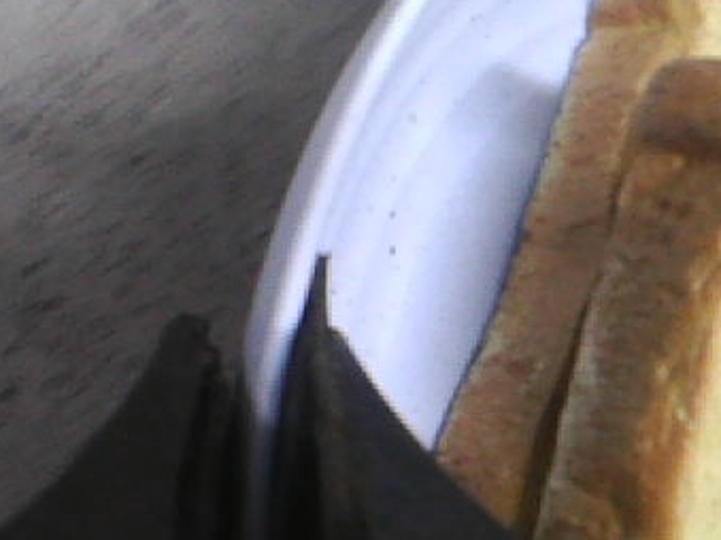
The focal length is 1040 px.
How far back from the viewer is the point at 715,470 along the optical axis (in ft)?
0.499

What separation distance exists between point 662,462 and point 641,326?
0.061 feet

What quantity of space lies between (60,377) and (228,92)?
0.071 meters

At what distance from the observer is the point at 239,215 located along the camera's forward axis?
223 mm

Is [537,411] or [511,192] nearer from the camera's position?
[537,411]

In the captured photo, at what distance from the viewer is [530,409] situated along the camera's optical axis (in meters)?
0.177

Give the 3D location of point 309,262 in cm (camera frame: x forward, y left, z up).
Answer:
(12.0, 0.6, 0.1)

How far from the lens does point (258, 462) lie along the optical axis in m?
0.113

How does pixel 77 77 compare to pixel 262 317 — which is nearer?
pixel 262 317

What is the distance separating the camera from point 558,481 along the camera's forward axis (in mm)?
160

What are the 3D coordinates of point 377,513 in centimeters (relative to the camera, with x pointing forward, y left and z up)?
(8.3, -0.1, -1.9)

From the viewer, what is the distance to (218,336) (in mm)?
216

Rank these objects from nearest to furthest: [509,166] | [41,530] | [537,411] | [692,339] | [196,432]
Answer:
[41,530]
[196,432]
[692,339]
[537,411]
[509,166]

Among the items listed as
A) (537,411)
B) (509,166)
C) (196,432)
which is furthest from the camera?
(509,166)

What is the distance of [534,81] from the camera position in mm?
199

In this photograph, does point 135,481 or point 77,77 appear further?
point 77,77

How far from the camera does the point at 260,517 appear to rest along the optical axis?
4.39 inches

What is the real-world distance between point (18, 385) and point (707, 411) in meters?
0.121

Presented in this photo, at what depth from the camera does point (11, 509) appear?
194 mm

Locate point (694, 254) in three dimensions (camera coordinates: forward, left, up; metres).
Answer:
(0.147, -0.045, 0.002)

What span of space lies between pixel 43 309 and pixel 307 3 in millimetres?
93

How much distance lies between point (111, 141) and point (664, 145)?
0.107m

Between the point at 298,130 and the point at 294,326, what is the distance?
0.392 feet
